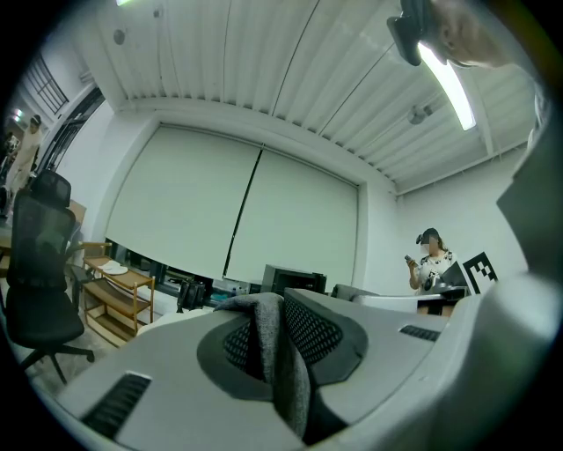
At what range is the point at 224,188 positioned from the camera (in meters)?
1.47

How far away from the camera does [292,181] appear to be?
176.0cm

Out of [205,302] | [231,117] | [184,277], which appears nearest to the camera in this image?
[205,302]

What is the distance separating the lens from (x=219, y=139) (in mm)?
1569

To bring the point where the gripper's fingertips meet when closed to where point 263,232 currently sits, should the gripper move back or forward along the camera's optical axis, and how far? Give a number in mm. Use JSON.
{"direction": "forward", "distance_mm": 1399}

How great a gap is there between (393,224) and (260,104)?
287.3 centimetres

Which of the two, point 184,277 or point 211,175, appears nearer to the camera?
point 211,175

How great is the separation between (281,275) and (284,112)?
1963mm

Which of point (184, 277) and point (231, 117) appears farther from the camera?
point (184, 277)

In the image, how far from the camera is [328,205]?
73.23 inches

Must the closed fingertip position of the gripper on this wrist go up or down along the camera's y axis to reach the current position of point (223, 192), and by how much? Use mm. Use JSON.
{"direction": "up", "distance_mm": 439}

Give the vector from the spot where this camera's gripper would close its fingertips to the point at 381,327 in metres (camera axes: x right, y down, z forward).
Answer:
(0.043, -0.001, -0.061)

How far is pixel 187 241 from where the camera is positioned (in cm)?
124.7

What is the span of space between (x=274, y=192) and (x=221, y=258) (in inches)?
39.27

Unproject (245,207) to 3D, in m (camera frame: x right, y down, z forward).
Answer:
(-0.414, -0.209, 1.505)

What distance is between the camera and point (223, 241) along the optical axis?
4.461 feet

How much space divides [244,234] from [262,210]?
35.8cm

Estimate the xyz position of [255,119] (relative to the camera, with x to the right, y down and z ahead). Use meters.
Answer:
(-0.350, -1.430, 1.494)

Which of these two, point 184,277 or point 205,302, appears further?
point 184,277

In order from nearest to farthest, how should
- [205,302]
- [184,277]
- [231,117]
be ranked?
[205,302], [231,117], [184,277]

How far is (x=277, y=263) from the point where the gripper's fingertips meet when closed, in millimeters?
1431

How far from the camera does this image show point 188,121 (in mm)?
1361

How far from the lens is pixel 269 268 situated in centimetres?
105.3

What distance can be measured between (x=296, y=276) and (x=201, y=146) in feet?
6.39

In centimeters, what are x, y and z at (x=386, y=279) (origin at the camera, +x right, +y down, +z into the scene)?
(168.0, 86.9, 171.2)

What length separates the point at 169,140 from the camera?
135.2 cm

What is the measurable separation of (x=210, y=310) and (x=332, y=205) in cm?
204.6
